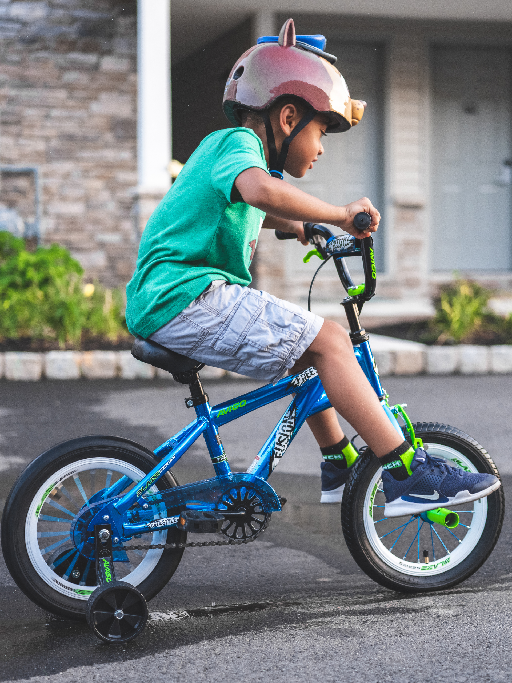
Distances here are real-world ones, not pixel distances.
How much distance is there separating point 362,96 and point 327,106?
815 centimetres

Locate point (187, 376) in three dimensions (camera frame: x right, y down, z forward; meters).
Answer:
(-0.22, 0.11, 2.52)

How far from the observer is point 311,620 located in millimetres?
2582

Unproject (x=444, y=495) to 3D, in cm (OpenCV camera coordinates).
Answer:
(60, 49, 257)

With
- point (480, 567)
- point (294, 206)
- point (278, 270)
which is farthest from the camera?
point (278, 270)

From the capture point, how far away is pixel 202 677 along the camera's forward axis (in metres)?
2.20

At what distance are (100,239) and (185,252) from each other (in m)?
7.66

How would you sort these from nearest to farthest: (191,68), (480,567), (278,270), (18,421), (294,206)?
1. (294,206)
2. (480,567)
3. (18,421)
4. (278,270)
5. (191,68)

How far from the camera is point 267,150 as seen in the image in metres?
2.56

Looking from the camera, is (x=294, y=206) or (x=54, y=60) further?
(x=54, y=60)

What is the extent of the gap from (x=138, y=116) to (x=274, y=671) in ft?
24.8

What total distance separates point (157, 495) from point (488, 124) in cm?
935

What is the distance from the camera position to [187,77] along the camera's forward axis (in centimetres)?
1179

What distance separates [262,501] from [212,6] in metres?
8.04

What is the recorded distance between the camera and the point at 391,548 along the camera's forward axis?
2838 millimetres

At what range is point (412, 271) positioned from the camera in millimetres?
10133

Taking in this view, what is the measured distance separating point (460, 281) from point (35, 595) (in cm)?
759

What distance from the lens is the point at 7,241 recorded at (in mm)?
8594

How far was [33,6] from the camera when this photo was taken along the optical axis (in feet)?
31.5

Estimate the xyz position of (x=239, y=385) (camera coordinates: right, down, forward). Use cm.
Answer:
(-13, 36, 655)

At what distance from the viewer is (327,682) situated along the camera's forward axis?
85.4 inches

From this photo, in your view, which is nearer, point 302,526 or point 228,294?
point 228,294

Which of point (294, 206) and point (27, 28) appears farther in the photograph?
point (27, 28)
